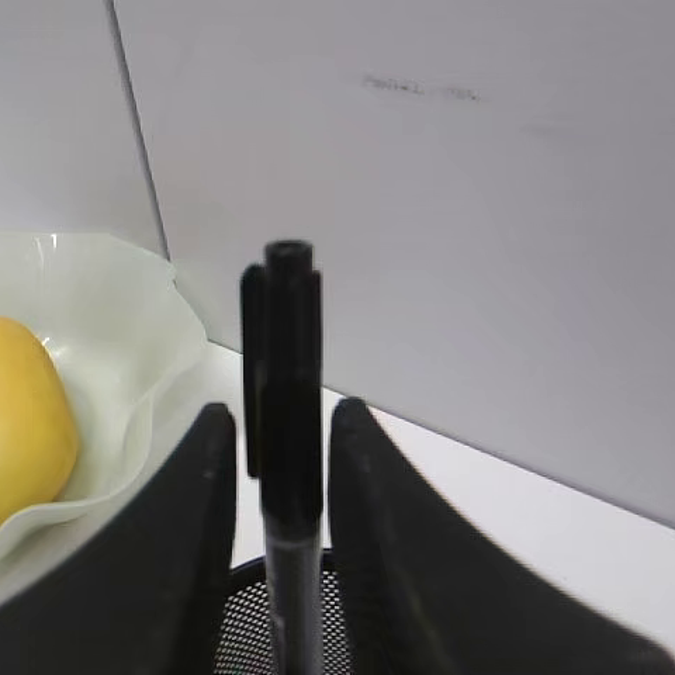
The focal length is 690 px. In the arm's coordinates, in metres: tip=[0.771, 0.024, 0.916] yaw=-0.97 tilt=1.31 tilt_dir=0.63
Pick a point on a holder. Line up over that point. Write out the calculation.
Holder: pixel (251, 619)
Going straight down, the gripper lands at: (285, 456)
Offset right in the picture ≈ -0.019 m
Offset up in the picture ≈ 0.023 m, ignoring height (the point only appears below the landing spot because of the viewpoint)
Picture right, in the arm's axes = (cos(yaw), sin(yaw)) = (cos(-0.97), sin(-0.97)) = (0.565, -0.825)
Picture up, in the arm's axes = (-sin(yaw), cos(yaw)) = (0.825, 0.565)
Move = offset right × picture right + offset up × picture up = -0.019 × (0.565, -0.825) + 0.023 × (0.825, 0.565) = (0.008, 0.029) m
Target = tip + move = (0.771, 0.024) + (0.008, 0.029) = (0.779, 0.053) m
Distance to move = √(0.008² + 0.029²) = 0.030 m
Lined up before moving (within 0.02 m)? 0.030 ≥ 0.02, so no
